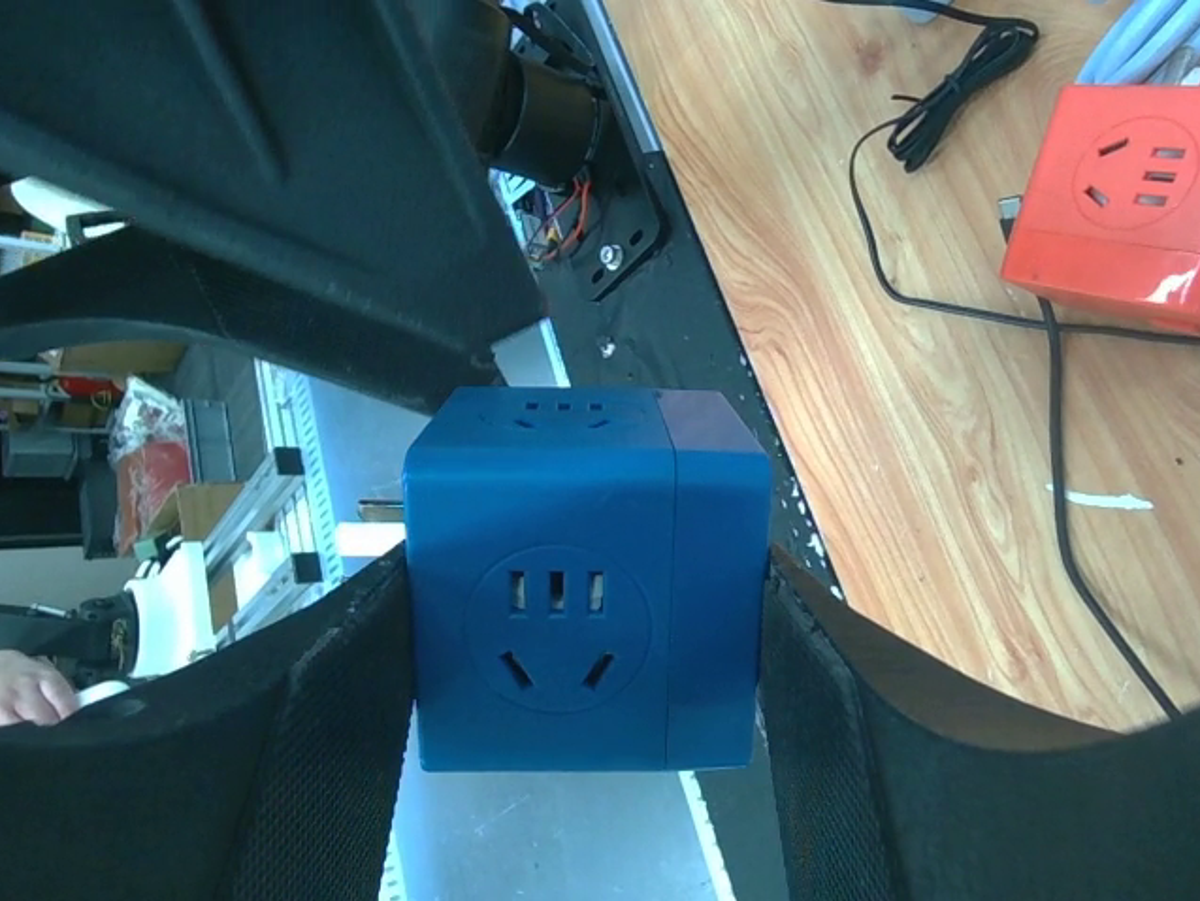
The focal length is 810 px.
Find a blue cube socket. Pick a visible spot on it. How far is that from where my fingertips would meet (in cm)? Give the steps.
Where the fingertips would meet: pixel (593, 554), depth ≈ 14.9 cm
Blue cube socket: pixel (584, 491), depth ≈ 12.3 cm
Ahead = object depth - fingertip depth = 12.3 - 14.9 = -2.6 cm
Right of the fingertips ≈ 0.0 cm
Down from the fingertips ≈ -1.3 cm
Total distance = √(ahead² + right² + down²) = √((-2.6)² + 0.0² + (-1.3)²) = 2.9 cm
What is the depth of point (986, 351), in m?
0.312
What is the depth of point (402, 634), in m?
0.118
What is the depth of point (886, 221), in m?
0.344
